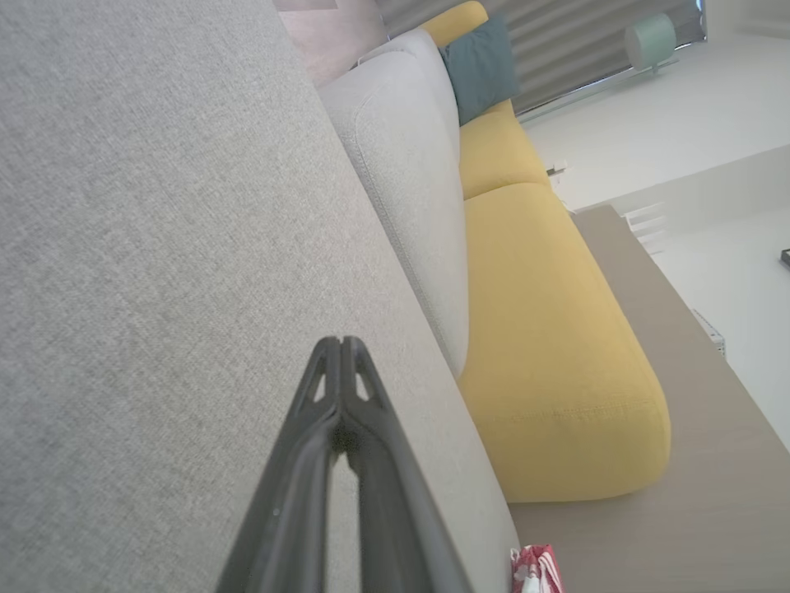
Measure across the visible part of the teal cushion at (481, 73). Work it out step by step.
Real size: about 42.5 cm
Edge pixels: (470, 31), (491, 106)
Size in pixels = sqrt((491 - 470)^2 + (106 - 31)^2) = 78 px
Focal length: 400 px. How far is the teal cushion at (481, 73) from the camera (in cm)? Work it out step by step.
Distance from the camera = focal length * real size / size in pixels = 400 * 42.5 / 78 = 217.9 cm
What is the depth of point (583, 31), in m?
2.839
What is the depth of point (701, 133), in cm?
179.8
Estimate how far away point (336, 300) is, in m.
0.268
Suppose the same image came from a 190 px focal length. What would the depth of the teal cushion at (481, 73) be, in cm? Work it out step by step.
Distance from the camera = focal length * real size / size in pixels = 190 * 42.5 / 78 = 103.5 cm
